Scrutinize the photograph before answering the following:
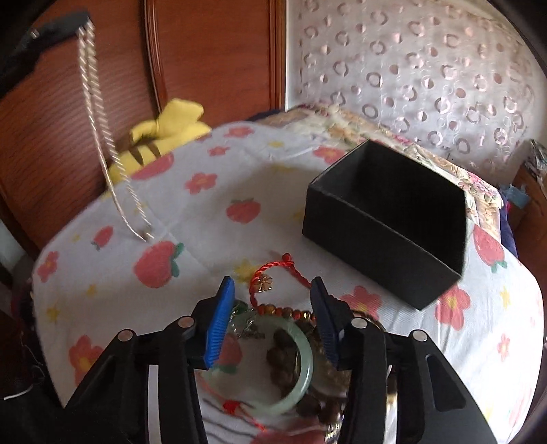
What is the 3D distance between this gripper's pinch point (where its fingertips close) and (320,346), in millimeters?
50

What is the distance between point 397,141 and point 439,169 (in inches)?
11.52

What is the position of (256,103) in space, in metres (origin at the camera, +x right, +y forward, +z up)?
(-0.091, 1.025, 0.709)

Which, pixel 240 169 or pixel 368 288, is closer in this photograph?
pixel 368 288

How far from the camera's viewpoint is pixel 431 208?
182mm

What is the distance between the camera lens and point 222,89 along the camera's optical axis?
0.800 metres

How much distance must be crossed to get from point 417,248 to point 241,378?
0.455 feet

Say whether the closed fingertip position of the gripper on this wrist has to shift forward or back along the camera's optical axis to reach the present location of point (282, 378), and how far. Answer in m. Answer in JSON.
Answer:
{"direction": "back", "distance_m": 0.026}

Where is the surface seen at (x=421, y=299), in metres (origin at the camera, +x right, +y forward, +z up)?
(0.113, 0.124, -0.053)

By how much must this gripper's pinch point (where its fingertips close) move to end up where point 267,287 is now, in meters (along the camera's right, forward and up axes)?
(-0.005, 0.024, -0.006)

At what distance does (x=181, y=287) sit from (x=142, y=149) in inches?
21.16

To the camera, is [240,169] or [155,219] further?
[240,169]

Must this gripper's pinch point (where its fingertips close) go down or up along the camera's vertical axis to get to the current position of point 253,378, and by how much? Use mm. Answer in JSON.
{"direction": "down", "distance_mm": 59}

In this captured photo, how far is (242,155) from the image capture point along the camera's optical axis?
28.6 cm

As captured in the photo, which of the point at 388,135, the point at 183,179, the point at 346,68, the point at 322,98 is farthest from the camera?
the point at 322,98

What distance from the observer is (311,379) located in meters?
0.107

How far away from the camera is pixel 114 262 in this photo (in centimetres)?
16.9

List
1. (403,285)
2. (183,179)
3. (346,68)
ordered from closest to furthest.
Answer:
(403,285) → (183,179) → (346,68)

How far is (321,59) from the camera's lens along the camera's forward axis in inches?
57.51

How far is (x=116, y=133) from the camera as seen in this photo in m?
0.545

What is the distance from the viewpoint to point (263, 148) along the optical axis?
0.981 ft

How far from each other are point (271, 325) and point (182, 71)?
2.945 ft

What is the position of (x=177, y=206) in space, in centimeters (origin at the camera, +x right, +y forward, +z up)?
(-10.7, 21.8, 2.6)

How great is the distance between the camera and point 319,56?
144.1cm

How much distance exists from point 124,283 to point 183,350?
0.477 ft

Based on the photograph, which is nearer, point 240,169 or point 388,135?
point 240,169

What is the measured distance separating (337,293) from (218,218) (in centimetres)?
13.1
